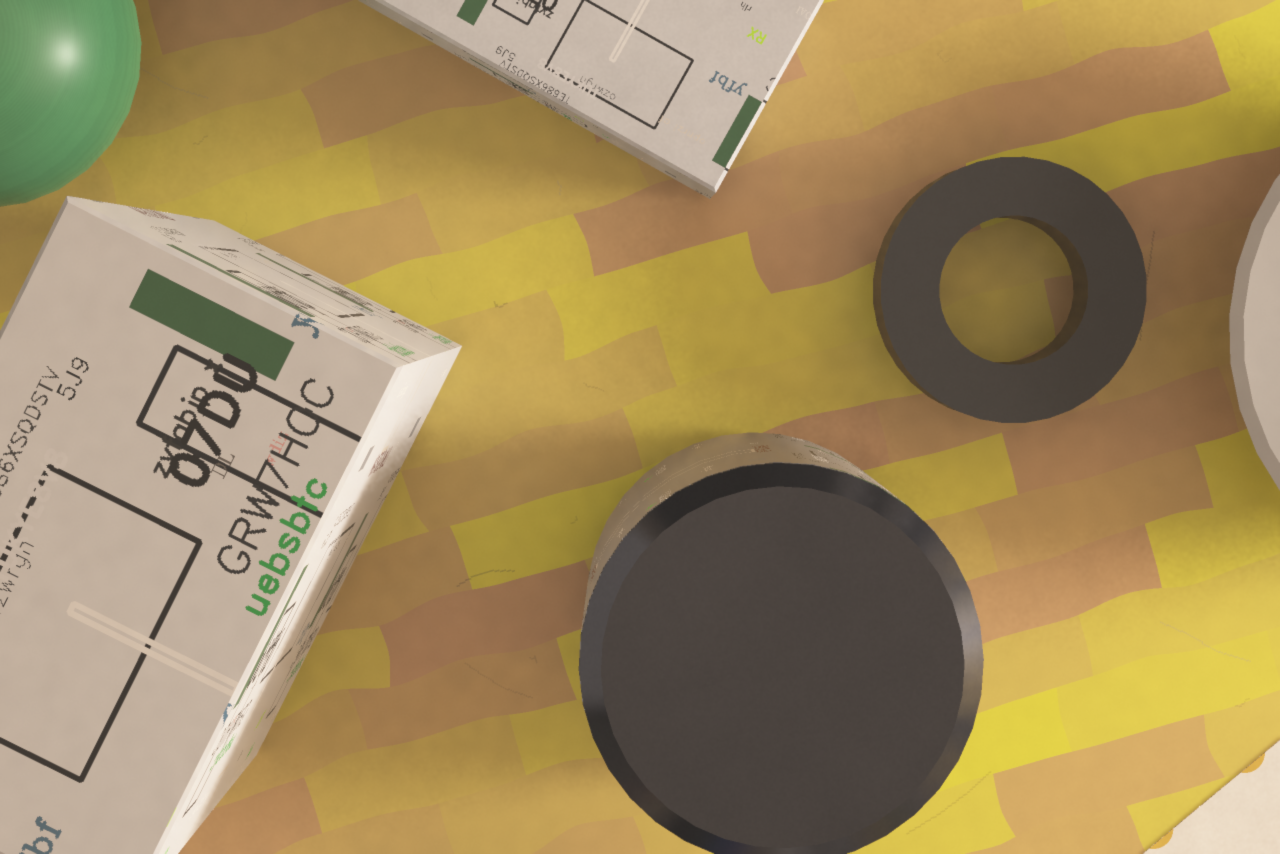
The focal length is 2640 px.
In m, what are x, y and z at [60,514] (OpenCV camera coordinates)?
(-0.095, 0.014, 0.431)

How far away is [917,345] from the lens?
566mm

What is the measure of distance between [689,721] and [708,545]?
3.2 centimetres

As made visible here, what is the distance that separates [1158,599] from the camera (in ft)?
1.929

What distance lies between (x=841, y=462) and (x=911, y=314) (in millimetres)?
52

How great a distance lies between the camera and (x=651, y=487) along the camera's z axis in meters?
0.530

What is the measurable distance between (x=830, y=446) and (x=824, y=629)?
0.114 m

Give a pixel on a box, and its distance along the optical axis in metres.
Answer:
(177, 511), 0.431 metres

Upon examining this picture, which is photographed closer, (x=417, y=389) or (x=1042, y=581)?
(x=417, y=389)

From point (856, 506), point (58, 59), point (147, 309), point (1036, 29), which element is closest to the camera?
point (147, 309)

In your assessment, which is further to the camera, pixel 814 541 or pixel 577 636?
pixel 577 636

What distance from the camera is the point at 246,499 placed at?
43.1 cm

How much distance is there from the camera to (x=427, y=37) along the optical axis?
57.1 cm

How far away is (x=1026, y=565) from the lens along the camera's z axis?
1.928ft

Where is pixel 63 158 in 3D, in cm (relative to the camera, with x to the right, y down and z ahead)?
(-11.7, -5.5, 53.6)

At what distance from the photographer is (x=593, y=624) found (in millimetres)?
479

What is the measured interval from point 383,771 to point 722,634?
139 mm

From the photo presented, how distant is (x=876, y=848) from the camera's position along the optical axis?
59.1cm
